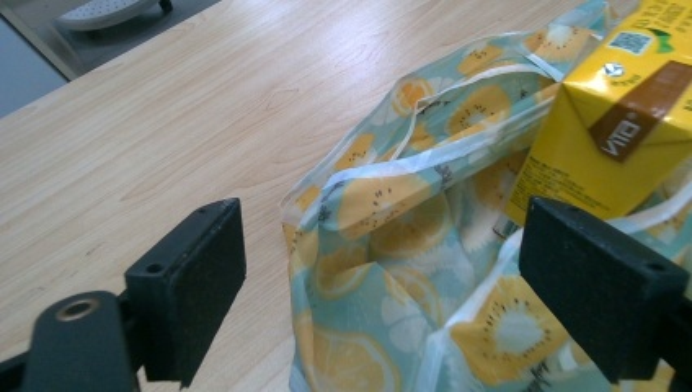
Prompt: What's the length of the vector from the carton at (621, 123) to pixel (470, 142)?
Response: 62 millimetres

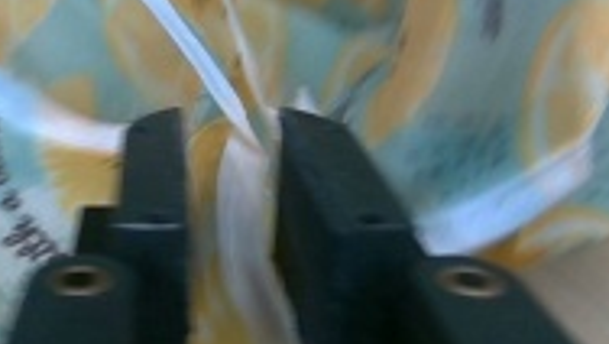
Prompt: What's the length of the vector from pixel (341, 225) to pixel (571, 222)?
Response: 79 millimetres

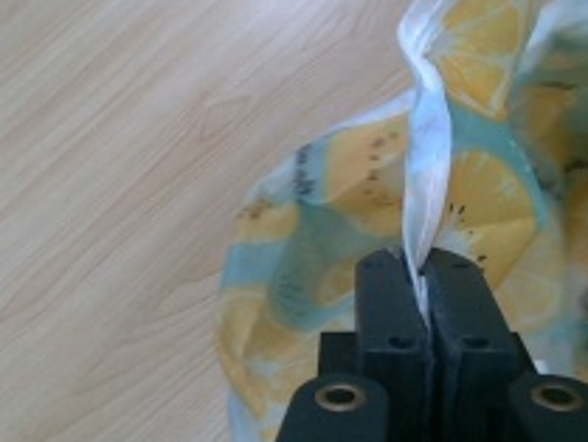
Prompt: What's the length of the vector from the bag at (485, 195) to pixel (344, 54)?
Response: 193 millimetres

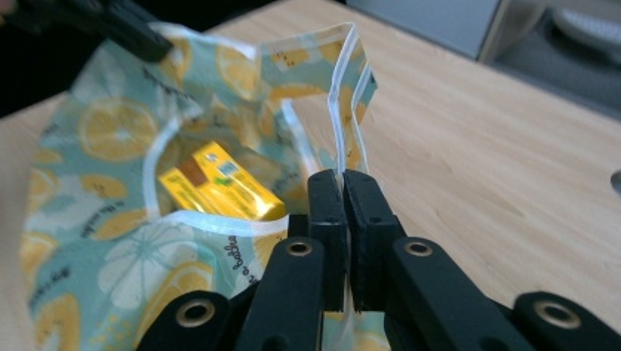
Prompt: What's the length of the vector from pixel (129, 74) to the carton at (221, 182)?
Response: 124 millimetres

